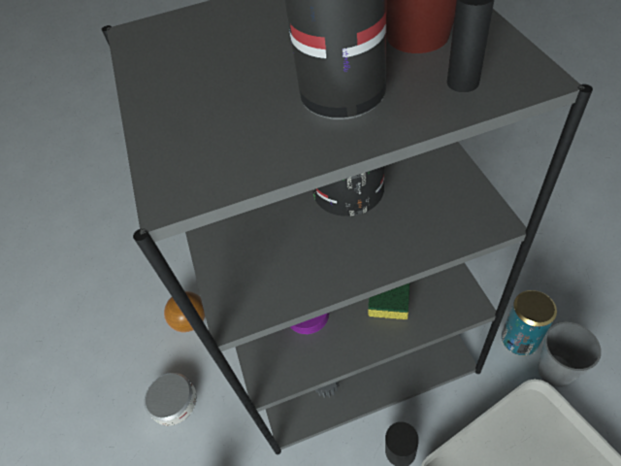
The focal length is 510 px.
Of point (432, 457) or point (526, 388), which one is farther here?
point (526, 388)

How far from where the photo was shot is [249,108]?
0.44 metres

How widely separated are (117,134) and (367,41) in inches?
46.33

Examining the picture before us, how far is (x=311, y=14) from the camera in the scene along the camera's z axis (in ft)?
1.13

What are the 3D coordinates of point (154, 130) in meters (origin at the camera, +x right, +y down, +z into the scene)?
(-0.133, -0.088, 0.437)

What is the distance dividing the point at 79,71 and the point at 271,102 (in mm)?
1402

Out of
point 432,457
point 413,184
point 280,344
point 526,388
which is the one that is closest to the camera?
point 413,184

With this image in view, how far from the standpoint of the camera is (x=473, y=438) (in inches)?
31.96

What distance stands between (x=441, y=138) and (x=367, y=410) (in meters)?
0.59

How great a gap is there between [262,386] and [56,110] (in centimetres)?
118.4

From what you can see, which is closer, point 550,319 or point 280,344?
point 280,344

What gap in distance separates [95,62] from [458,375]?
1435 millimetres

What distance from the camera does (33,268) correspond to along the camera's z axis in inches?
44.76

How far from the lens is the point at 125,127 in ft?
1.46

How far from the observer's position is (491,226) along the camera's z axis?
573mm

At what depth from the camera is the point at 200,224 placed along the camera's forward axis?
38.0 centimetres

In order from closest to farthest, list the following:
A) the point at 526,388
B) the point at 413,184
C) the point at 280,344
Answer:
the point at 413,184, the point at 280,344, the point at 526,388

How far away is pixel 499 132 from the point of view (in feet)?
4.03

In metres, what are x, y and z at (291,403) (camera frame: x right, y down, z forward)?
(-0.032, 0.294, 0.872)

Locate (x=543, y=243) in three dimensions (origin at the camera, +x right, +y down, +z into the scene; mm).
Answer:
(477, 21, 1022)

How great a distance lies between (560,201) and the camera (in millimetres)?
1081

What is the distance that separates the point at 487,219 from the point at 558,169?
11.8 cm
